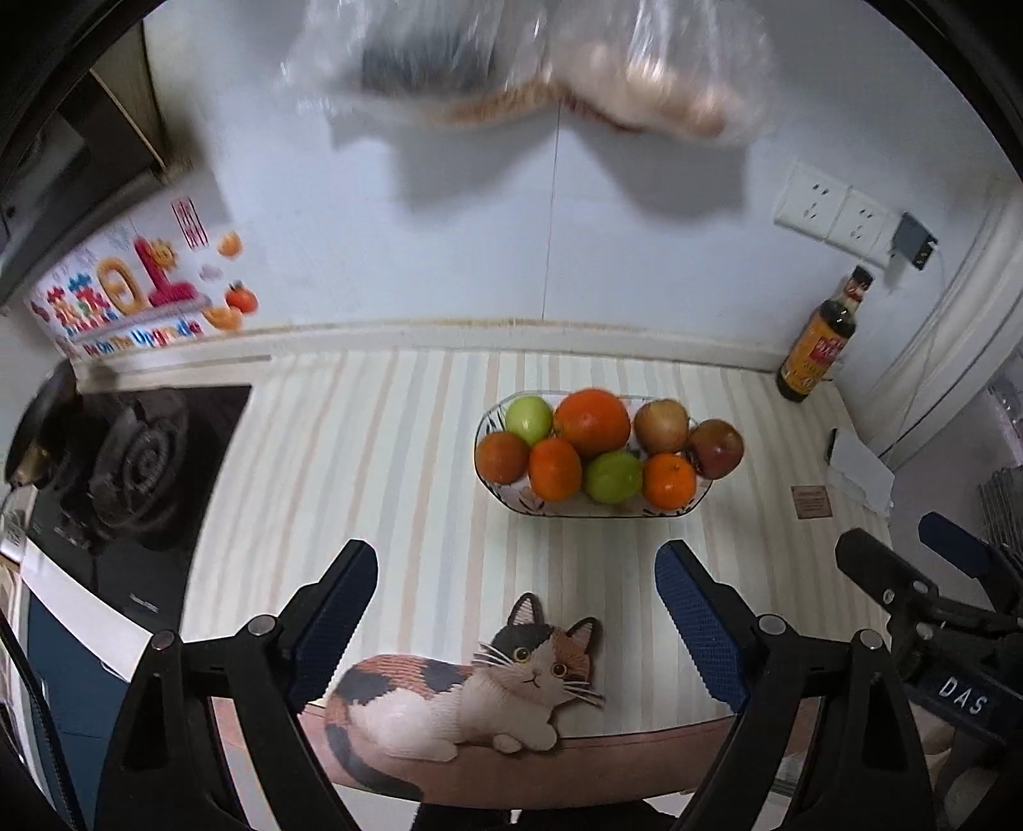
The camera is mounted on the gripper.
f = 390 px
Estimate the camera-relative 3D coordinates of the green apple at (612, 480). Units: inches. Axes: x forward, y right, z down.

14.3, 3.7, 1.7

